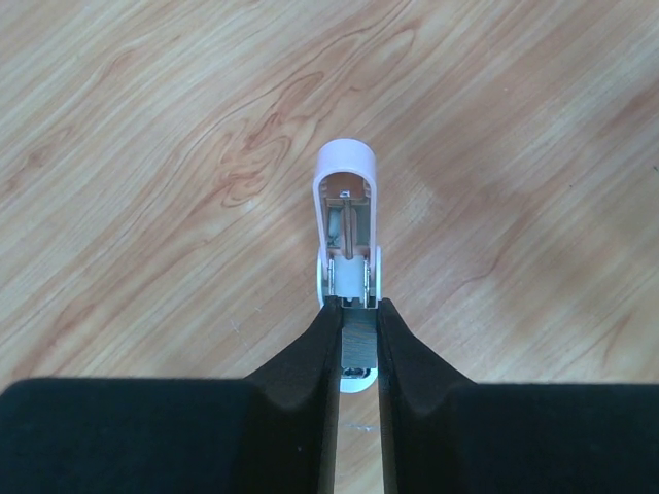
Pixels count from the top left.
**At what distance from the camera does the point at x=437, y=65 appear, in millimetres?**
222 millimetres

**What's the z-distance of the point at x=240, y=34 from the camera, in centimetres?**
23.3 centimetres

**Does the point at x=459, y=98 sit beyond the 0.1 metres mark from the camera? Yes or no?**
yes

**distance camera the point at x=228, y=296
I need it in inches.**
8.6 inches

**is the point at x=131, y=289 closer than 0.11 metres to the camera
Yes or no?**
no

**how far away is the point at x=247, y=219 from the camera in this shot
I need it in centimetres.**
22.1 centimetres

